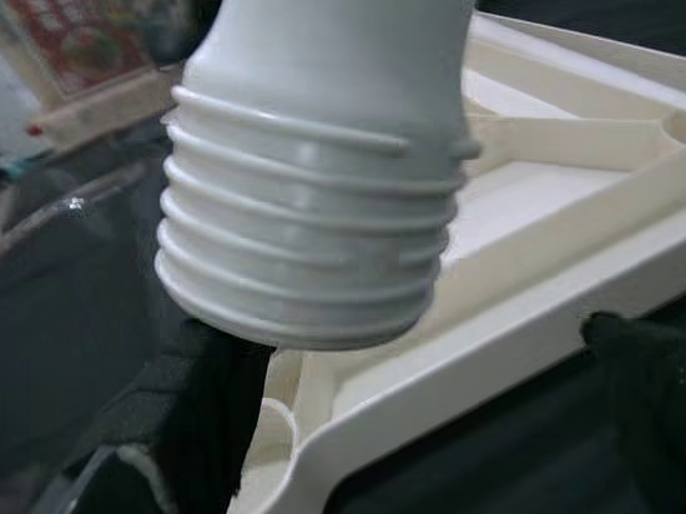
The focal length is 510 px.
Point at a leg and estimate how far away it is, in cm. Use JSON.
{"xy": [311, 171], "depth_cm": 6.2}
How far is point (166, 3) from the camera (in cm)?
95.4
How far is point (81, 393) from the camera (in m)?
0.30
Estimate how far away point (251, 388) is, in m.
0.08
